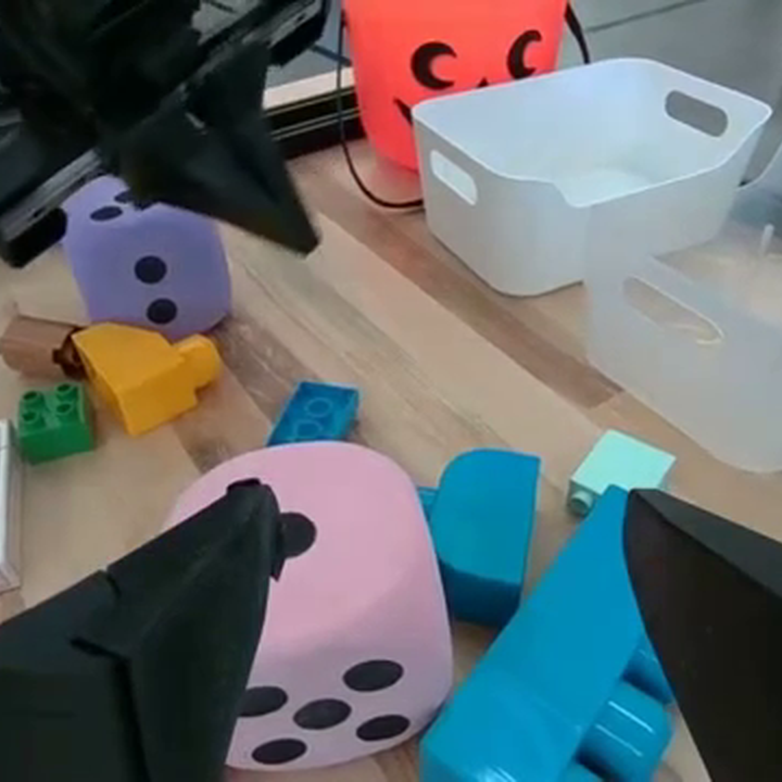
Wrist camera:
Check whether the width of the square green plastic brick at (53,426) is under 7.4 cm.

Yes

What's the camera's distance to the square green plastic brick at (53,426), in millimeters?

342 mm

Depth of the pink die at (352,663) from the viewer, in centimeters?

19.4 cm

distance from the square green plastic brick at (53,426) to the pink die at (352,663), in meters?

0.219 m

